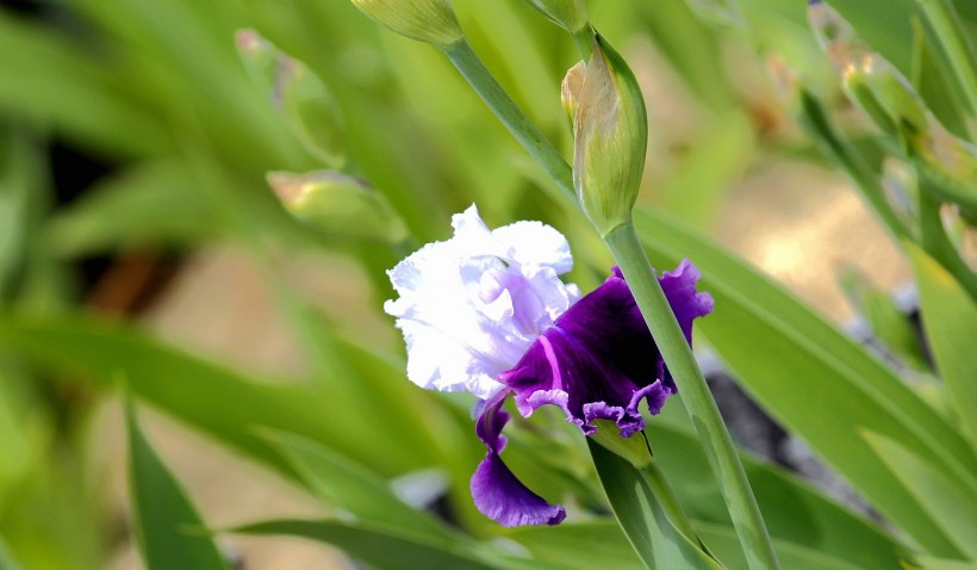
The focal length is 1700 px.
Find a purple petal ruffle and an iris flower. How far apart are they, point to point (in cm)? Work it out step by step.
Purple petal ruffle: at (584, 382), depth ≈ 55.1 cm
Iris flower: at (529, 341), depth ≈ 56.6 cm
Offset in the image plane ≈ 2.1 cm
Depth offset = 56.6 - 55.1 = 1.5 cm
Straight-line distance = √(offset in the image plane² + depth offset²) = √(2.1² + 1.5²) = 2.6 cm
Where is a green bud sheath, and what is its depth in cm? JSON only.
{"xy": [608, 140], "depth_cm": 52.6}
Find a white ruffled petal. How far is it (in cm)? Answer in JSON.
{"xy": [479, 301], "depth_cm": 56.3}
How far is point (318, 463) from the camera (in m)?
0.808
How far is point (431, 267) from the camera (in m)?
0.569
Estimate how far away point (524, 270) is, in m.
0.566
